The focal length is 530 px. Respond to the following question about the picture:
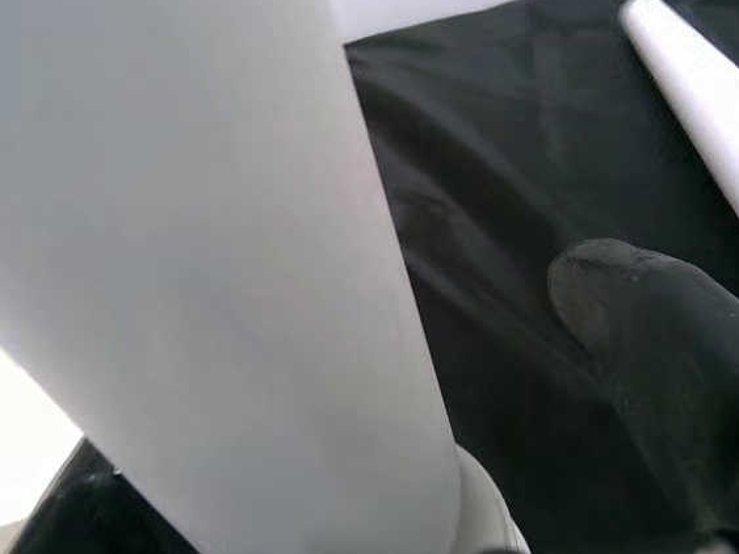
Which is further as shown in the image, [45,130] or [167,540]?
[167,540]

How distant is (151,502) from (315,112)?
2.02 inches

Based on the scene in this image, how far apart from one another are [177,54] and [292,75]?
0.47 inches

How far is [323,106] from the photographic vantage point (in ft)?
0.20

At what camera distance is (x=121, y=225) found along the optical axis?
0.05 meters

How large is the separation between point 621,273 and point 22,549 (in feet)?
0.28

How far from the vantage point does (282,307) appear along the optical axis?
62mm

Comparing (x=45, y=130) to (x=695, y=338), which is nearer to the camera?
(x=45, y=130)

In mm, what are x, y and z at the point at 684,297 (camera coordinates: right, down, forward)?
(42, 3, 72)

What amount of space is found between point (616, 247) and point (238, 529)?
0.07 meters

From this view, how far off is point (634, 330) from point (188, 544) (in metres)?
0.07

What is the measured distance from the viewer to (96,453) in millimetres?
69

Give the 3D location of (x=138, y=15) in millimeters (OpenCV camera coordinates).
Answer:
(-20, -23, 46)

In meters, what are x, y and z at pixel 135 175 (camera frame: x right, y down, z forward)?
(-0.023, -0.010, 0.051)

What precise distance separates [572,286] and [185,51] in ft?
0.23

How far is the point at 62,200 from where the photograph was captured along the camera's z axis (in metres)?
0.05

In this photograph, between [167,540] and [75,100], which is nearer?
[75,100]

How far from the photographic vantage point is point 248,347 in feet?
0.20

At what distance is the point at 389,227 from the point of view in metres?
0.08

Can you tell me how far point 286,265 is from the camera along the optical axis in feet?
0.20

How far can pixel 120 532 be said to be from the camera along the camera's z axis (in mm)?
66
